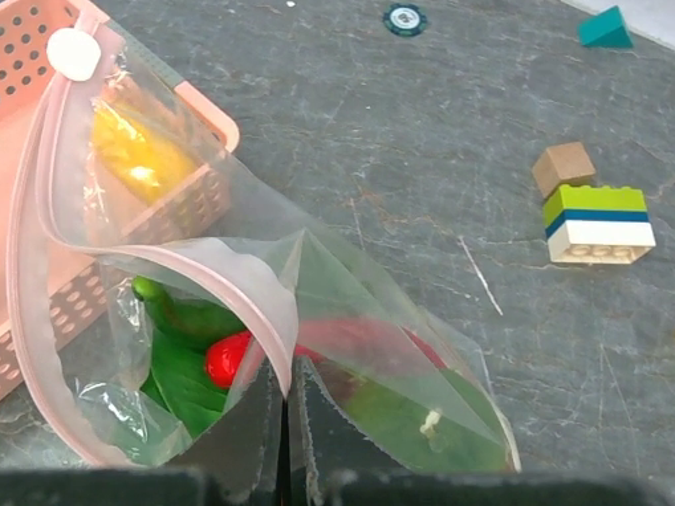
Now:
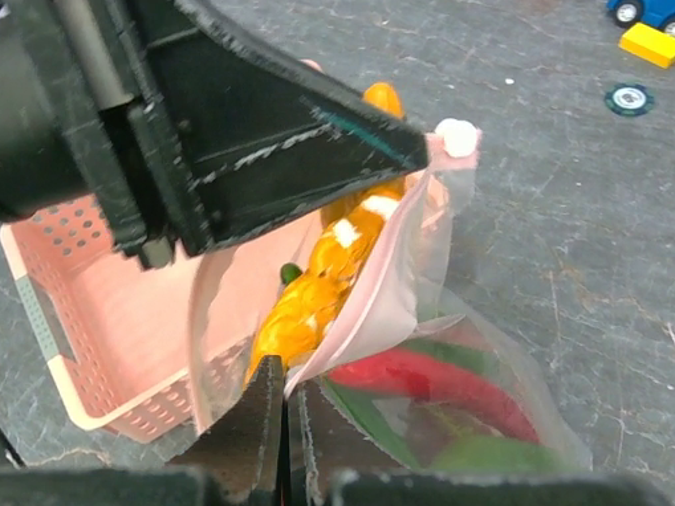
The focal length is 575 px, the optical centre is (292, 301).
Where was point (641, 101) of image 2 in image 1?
[415, 21]
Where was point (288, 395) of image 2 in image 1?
on the gripper
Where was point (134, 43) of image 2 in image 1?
out of view
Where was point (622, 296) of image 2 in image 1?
[418, 214]
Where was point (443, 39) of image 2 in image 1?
out of view
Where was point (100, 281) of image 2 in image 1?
out of view
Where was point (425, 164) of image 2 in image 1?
moved
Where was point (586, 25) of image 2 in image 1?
out of view
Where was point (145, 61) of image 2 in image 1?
out of view
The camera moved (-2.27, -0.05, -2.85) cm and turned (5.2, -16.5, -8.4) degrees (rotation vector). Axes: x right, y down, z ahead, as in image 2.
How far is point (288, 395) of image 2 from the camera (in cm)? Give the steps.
Same point in image 1: it moves with the camera, so can't triangulate
Depth by eye ≈ 11.4 cm
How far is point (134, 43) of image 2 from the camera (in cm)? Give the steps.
Same point in image 1: out of view, so can't triangulate
Depth by eye ≈ 14.7 cm
